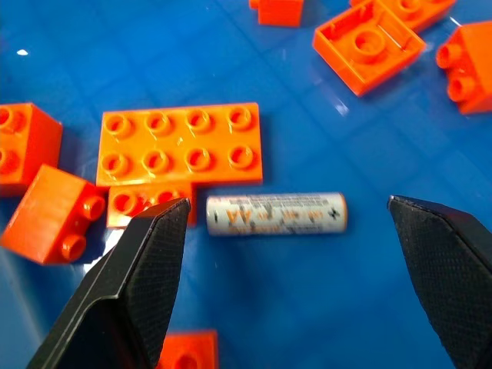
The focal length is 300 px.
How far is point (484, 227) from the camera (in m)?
0.070
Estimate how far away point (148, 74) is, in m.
0.143
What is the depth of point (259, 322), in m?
0.105
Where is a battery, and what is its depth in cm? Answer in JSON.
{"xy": [277, 212], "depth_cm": 10.7}
